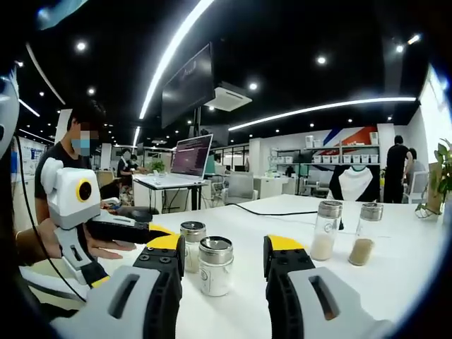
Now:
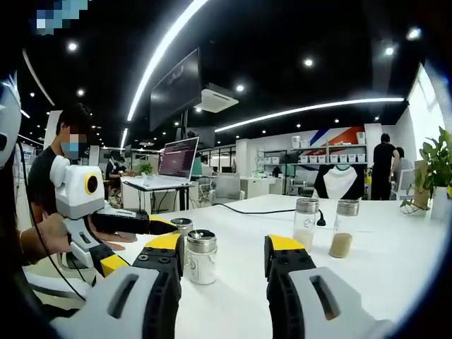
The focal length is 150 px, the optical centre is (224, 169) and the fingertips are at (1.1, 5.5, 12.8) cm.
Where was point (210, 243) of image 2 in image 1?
[226, 253]
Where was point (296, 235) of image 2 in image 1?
[316, 241]
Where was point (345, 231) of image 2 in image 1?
[367, 236]
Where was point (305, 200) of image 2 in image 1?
[328, 204]
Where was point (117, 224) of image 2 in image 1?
[114, 232]
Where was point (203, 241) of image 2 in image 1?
[217, 252]
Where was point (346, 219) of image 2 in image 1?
[369, 224]
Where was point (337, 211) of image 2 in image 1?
[361, 215]
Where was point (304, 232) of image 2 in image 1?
[325, 237]
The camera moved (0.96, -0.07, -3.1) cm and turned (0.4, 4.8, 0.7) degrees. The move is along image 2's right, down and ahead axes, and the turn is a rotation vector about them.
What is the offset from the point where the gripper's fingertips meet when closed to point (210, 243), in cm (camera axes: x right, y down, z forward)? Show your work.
In image 1: (226, 253)
Lens distortion: too large to triangulate
Estimated depth: about 19.3 cm
Right of the camera: about -1.9 cm
Down from the camera: about 10.5 cm
Offset = (right, down, depth) - fingertips = (-1.9, 10.5, 19.3) - (1.1, 5.5, 12.8) = (-3.0, 5.0, 6.5) cm
Is that point where the fingertips would close? no
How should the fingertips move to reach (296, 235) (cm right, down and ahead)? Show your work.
In image 1: (316, 241)
Lens distortion: too large to triangulate
Estimated depth: about 28.2 cm
Right of the camera: about 16.1 cm
Down from the camera: about 14.7 cm
Offset = (right, down, depth) - fingertips = (16.1, 14.7, 28.2) - (1.1, 5.5, 12.8) = (15.0, 9.2, 15.4) cm
Is that point where the fingertips would close? no
